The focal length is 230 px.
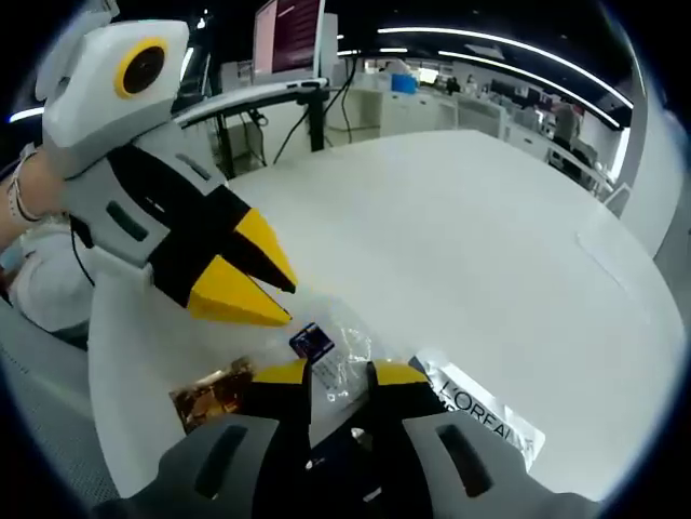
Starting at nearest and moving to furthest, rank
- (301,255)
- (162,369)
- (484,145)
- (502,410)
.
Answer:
1. (502,410)
2. (162,369)
3. (301,255)
4. (484,145)

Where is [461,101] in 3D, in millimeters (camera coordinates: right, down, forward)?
(933, -1246, 1276)

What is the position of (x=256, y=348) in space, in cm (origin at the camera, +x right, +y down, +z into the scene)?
(-5.4, 5.5, 13.0)

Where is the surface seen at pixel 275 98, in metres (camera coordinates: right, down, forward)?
(-0.098, -0.241, 0.268)

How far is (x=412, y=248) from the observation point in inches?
7.71

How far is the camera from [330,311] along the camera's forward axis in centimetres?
15.1

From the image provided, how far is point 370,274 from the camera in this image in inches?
6.86

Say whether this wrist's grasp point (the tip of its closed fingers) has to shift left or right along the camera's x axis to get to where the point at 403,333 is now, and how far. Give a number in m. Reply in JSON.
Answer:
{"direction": "right", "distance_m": 0.028}

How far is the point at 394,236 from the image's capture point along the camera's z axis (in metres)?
0.207

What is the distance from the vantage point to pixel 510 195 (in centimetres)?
28.9

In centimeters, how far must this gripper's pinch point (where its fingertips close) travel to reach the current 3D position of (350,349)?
0.7

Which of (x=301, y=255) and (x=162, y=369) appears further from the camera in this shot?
(x=301, y=255)

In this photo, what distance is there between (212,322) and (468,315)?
18.4 cm

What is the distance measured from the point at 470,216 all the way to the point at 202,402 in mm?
304

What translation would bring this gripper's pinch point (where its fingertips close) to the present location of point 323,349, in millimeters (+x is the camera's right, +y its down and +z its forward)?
(-22, -3, 2)

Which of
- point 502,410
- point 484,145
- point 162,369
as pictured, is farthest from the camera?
point 484,145

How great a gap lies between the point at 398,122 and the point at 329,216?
102.08 inches

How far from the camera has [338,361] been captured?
0.126m

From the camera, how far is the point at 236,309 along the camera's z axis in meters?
0.085

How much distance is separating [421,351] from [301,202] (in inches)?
7.80

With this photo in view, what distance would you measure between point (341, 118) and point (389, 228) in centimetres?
344.7

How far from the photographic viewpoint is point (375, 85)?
231.4 cm

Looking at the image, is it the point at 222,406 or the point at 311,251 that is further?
the point at 311,251

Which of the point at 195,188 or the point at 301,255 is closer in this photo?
the point at 195,188

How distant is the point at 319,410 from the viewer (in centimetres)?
10.5

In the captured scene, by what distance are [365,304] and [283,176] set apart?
0.772 feet

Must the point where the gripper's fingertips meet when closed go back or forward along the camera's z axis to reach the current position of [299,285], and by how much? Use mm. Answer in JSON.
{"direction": "forward", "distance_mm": 39}
